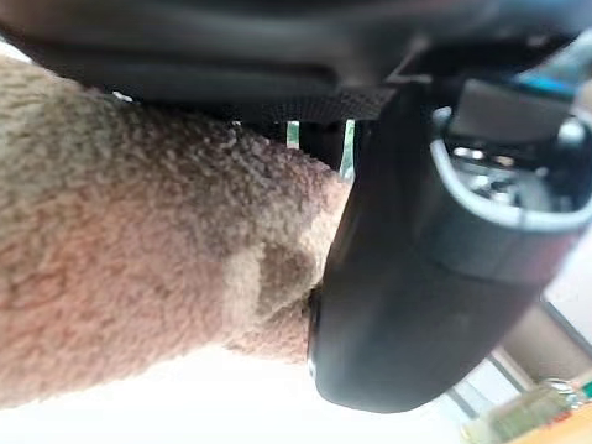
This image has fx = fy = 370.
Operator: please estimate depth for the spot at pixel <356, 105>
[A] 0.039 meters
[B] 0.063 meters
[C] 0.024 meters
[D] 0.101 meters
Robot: B
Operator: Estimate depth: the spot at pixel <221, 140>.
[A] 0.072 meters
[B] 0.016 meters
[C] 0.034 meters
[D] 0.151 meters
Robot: A
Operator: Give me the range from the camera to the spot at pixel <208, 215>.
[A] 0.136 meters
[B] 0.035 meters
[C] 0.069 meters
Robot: C
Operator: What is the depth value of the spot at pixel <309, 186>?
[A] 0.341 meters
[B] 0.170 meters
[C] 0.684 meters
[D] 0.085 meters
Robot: D
